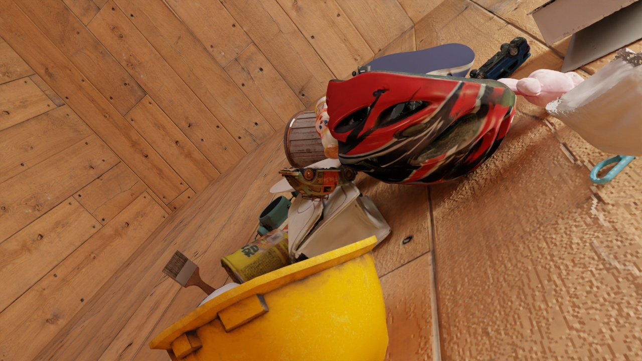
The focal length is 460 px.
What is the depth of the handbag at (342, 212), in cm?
70.3
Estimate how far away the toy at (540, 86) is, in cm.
58.9
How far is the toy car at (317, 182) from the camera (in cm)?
62.2
